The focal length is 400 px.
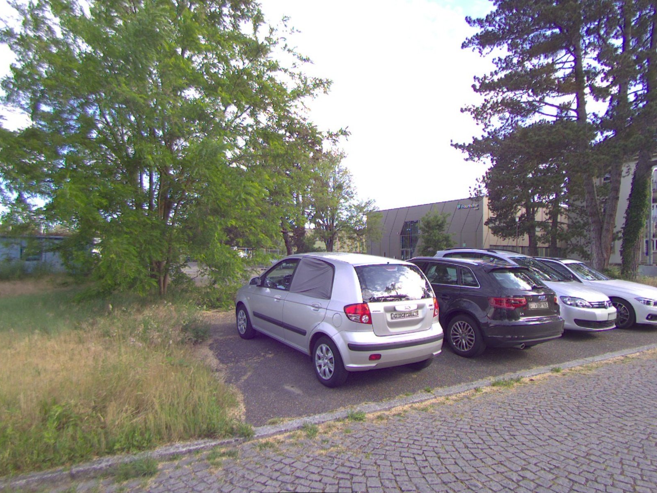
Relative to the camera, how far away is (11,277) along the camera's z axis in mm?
12058

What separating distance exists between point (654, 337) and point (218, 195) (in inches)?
351

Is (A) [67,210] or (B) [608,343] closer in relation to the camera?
(A) [67,210]

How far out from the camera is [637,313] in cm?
901

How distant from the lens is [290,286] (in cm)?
542

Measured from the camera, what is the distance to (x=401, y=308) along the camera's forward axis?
4.78 m

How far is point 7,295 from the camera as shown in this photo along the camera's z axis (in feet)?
28.2

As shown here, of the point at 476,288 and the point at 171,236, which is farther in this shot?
the point at 171,236

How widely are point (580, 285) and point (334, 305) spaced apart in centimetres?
603

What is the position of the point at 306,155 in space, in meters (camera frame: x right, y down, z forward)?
(-0.50, -1.98, 9.23)

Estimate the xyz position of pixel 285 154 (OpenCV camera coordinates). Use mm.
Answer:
(-947, -1921, 8742)

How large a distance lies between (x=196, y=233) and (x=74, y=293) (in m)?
2.78

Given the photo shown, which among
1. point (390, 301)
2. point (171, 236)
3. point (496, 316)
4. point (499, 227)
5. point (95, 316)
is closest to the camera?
point (390, 301)

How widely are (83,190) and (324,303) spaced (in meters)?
5.39

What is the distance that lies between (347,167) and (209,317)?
39.6m

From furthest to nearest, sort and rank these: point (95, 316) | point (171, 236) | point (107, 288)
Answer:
point (171, 236) → point (107, 288) → point (95, 316)

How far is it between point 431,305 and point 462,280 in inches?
62.0

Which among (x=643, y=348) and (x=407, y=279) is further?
(x=643, y=348)

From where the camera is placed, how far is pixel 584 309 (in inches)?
304

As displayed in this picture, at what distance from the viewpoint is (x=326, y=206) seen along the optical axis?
4876 centimetres

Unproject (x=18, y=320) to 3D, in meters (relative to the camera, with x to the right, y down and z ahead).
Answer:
(-5.22, 1.20, 6.54)

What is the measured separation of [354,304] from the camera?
4.57 metres

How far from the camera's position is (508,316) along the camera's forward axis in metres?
5.91
